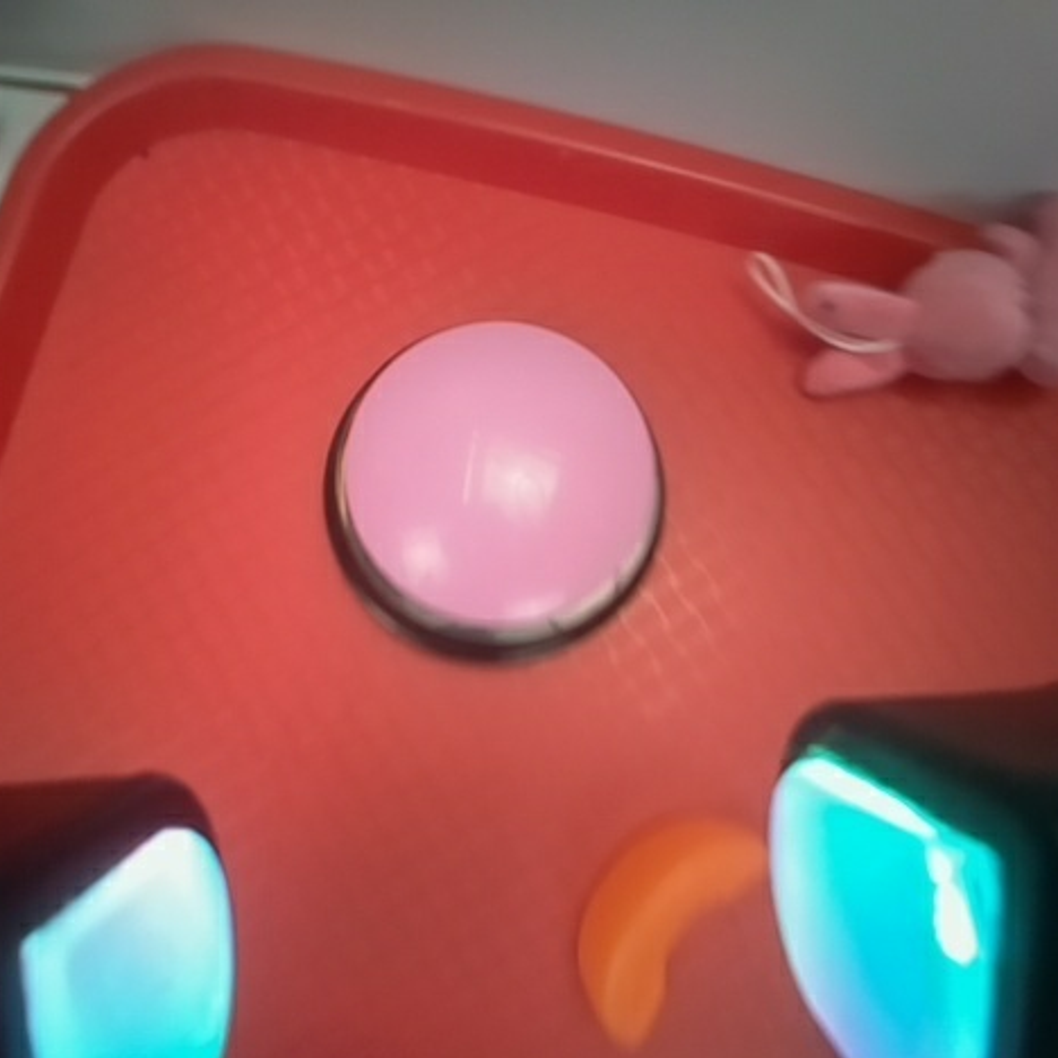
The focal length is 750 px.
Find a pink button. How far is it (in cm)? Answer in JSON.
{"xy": [493, 480], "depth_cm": 16.7}
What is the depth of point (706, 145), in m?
0.210
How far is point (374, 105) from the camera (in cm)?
20.8
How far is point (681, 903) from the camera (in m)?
0.180
